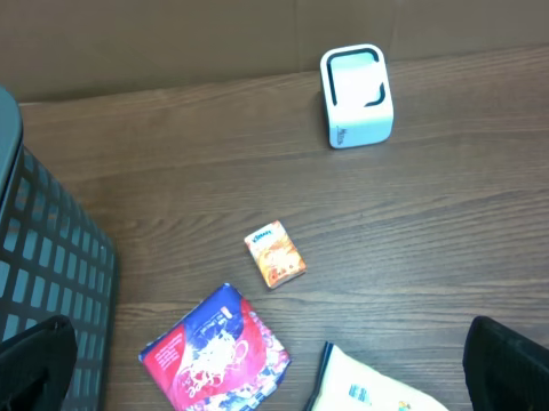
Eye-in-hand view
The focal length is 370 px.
Give the depth of the point at <434, 277> relative to the camera. Report lengths in m.
0.471
For the point at <326, 191> and the point at <495, 303>, how much farther from the camera is the first? Report lengths in m.
0.086
Report the depth value at the point at <435, 23>. Report lengths in m.
0.566
